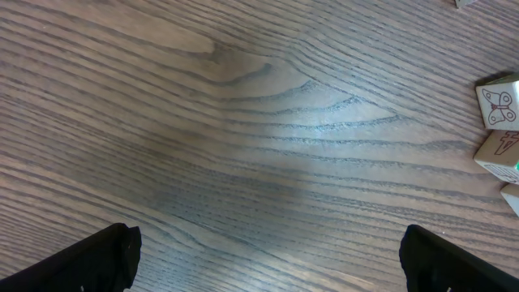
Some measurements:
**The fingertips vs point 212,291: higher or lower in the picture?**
higher

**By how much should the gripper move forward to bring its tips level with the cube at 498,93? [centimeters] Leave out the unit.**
9.0

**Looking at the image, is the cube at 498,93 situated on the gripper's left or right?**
right

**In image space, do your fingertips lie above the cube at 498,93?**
no

